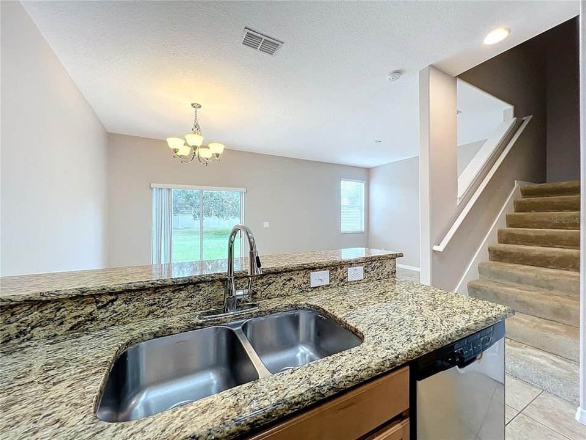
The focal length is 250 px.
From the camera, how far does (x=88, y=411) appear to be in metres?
0.51

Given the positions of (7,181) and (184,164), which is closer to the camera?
(7,181)

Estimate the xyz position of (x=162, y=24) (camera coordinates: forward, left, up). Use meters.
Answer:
(1.80, 0.95, 1.43)

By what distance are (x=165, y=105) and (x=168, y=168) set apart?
1.71 meters

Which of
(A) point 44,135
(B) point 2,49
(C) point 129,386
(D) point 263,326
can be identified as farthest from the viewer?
(A) point 44,135

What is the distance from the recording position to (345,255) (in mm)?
1483

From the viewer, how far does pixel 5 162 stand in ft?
5.15

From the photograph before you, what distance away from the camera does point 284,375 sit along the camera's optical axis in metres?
0.63

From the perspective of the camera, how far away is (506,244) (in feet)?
9.18

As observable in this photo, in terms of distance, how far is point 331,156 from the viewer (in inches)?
222

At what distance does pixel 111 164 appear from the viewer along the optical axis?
4.09m

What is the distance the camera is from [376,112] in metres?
3.31

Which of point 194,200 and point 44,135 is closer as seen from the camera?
point 44,135

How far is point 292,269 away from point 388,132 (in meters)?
3.72

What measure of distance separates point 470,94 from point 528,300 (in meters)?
2.37

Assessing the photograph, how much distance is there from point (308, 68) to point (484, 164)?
2.23 meters

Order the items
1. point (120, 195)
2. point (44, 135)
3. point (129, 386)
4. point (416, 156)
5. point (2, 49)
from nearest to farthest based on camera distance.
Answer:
point (129, 386), point (2, 49), point (44, 135), point (120, 195), point (416, 156)

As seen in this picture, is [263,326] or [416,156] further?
[416,156]

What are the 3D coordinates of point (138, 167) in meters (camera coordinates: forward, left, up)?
(4.31, 2.70, 0.91)

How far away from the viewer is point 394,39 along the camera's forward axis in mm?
1963

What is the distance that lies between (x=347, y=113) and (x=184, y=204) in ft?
10.9

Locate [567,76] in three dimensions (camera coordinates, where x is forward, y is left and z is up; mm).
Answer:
(3924, -4380, 2285)

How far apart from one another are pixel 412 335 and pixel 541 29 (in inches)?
104
